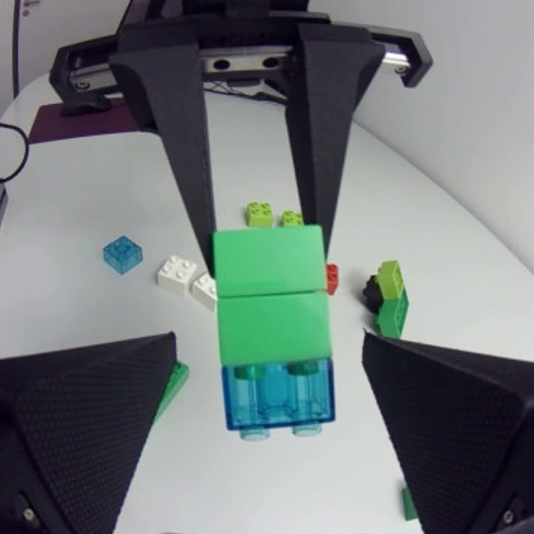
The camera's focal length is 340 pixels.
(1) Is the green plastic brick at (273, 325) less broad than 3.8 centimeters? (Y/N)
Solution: Y.
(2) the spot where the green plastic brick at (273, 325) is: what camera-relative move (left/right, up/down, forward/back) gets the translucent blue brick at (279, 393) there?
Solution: Left by 0.2 centimeters, up by 2.0 centimeters, back by 0.1 centimeters.
